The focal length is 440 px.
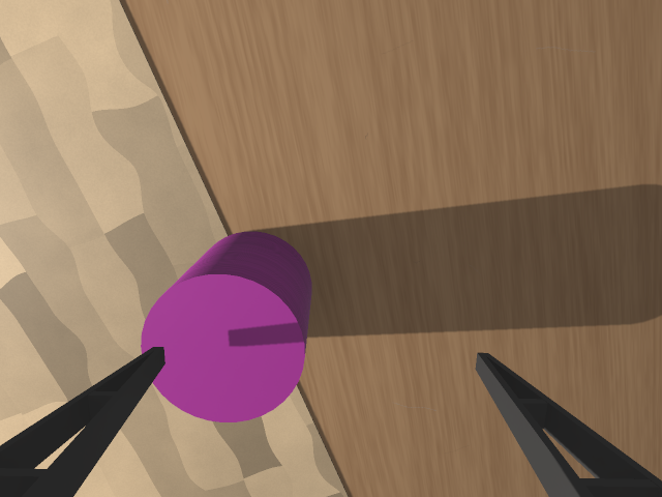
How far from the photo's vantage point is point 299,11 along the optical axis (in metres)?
0.185

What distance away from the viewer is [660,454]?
0.242 m

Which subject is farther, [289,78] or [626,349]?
[626,349]

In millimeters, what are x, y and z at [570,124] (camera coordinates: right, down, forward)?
(108, -56, 197)

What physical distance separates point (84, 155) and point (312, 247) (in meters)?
0.112

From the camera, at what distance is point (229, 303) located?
0.148 m

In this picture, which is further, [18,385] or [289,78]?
[18,385]

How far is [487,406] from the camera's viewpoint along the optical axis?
234mm

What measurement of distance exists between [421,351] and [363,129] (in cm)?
11.4

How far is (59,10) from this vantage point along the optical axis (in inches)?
7.23

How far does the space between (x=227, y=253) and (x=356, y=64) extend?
98 millimetres

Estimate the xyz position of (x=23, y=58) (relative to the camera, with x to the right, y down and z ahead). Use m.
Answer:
(-0.132, -0.081, 0.188)

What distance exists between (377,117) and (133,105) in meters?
0.107

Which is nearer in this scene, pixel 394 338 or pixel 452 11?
pixel 452 11

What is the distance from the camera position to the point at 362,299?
0.218 metres

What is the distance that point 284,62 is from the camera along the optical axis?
0.624 feet

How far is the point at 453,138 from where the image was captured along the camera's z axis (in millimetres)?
199
